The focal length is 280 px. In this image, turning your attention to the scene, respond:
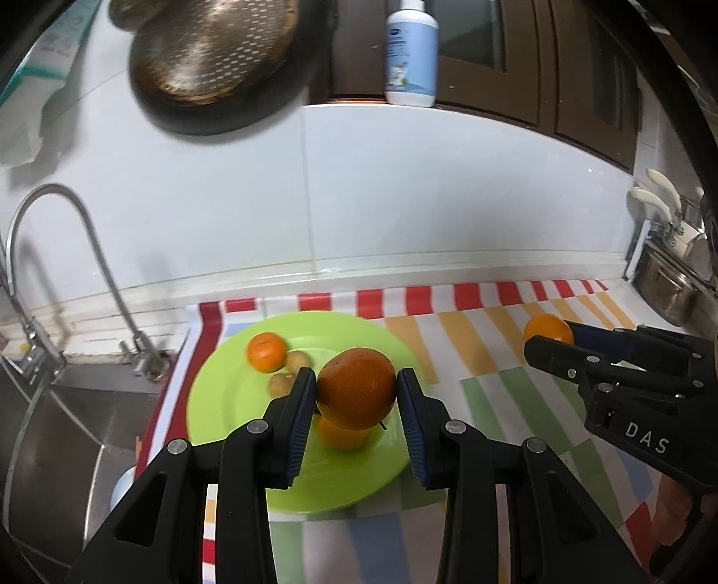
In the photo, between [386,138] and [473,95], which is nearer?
[386,138]

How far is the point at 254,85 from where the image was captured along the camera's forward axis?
0.575ft

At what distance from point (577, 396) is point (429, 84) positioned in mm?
386

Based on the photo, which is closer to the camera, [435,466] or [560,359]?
[435,466]

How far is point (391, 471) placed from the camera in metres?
0.171

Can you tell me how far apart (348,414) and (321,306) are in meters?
0.234

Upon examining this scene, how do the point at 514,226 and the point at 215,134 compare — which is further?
the point at 514,226

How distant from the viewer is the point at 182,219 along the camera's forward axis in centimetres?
27.0

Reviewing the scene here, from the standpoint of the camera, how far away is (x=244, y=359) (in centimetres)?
26.4

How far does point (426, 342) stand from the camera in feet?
0.991

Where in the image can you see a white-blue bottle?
[412,54]

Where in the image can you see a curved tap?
[94, 238]

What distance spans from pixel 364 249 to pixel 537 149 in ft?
0.934

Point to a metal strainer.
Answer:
(211, 58)

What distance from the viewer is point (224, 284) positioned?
1.060 ft

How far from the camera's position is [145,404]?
23.7cm

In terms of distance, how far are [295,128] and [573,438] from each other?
416 millimetres

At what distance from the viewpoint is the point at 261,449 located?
70 mm

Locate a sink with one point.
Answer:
(58, 426)

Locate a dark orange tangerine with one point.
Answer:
[356,388]

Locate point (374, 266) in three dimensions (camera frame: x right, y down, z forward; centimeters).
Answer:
(2.4, -4.9, 34.7)

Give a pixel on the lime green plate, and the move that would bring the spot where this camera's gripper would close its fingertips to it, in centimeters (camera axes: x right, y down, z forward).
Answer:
(215,395), offset (-13.1, 5.0, 9.5)

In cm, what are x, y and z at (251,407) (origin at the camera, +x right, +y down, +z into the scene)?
(-9.5, 9.3, 22.7)
